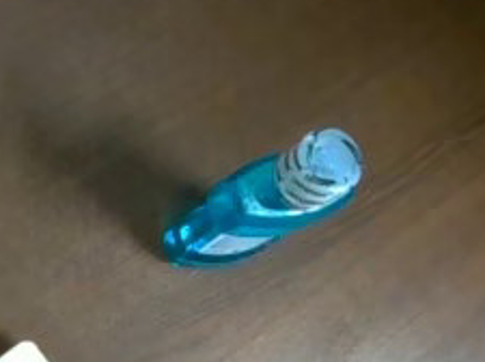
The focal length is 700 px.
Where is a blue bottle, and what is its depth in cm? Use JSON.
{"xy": [294, 186], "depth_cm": 32.9}
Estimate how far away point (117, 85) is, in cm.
49.0
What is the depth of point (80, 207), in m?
0.466
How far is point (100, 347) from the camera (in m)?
0.449
